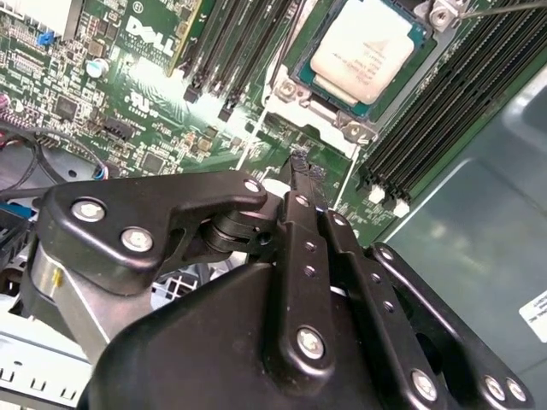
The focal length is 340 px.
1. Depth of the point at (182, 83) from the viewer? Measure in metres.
roughly 0.176 metres
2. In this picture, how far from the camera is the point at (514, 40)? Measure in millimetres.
roughly 176 millimetres
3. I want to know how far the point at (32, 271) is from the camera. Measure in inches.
roughly 2.9 inches
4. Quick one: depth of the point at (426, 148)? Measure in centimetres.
roughly 20.8 centimetres
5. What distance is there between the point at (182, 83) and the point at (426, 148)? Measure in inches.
roughly 5.8 inches
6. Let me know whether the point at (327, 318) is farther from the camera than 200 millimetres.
no
